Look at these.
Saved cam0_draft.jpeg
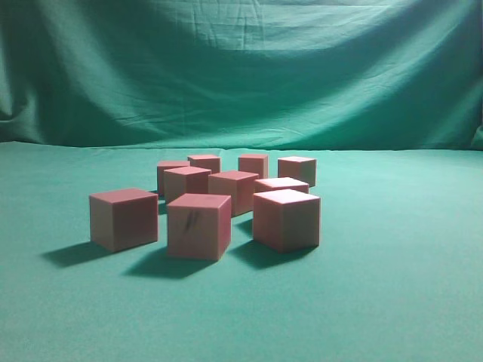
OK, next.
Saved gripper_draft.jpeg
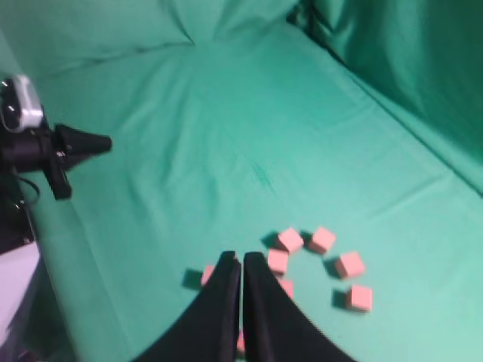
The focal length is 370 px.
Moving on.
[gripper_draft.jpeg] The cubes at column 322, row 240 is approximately 3.3 cm in width.
